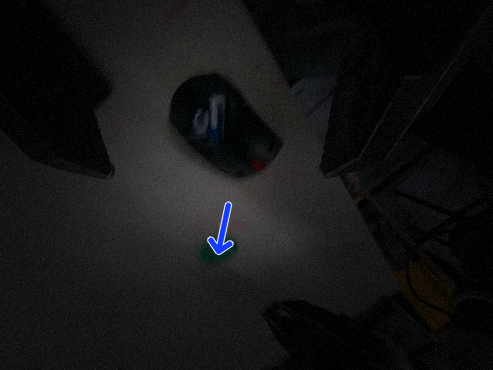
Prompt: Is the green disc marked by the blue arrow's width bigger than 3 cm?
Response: Yes.

